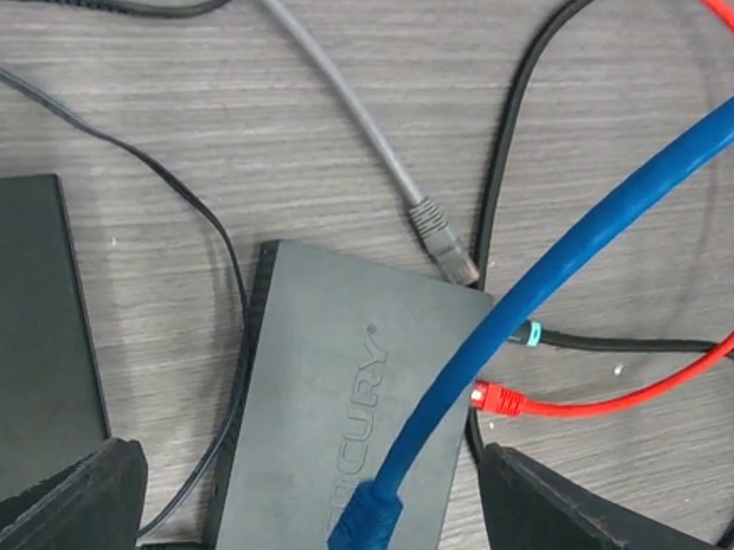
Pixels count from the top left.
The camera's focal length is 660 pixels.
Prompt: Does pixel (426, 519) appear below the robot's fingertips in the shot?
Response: yes

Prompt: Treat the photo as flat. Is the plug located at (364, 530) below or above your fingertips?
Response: below

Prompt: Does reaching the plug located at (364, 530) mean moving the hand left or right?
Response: right

